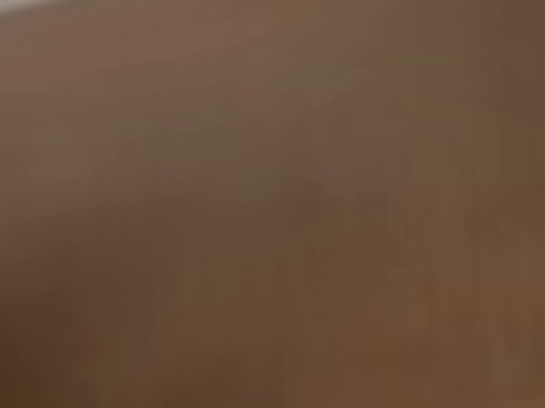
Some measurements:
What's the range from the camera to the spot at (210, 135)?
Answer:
Looks like 0.479 m.
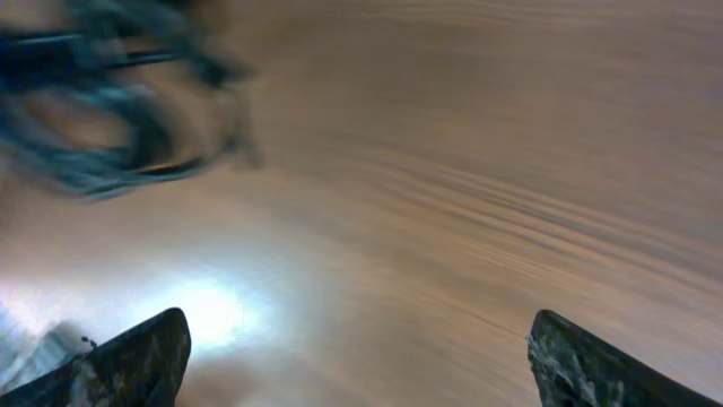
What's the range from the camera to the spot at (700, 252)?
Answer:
Looks like 0.229 m.
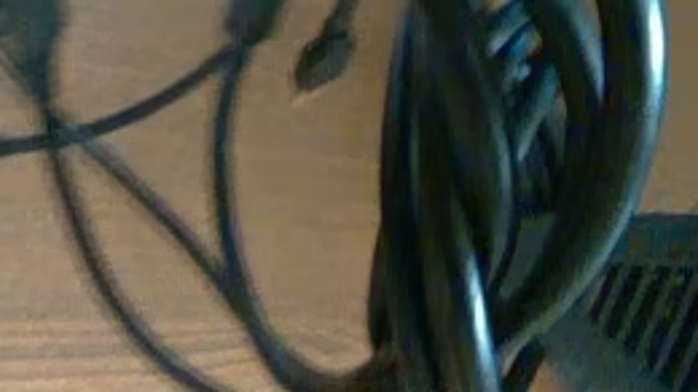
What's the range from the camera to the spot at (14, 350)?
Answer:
Looks like 0.397 m.
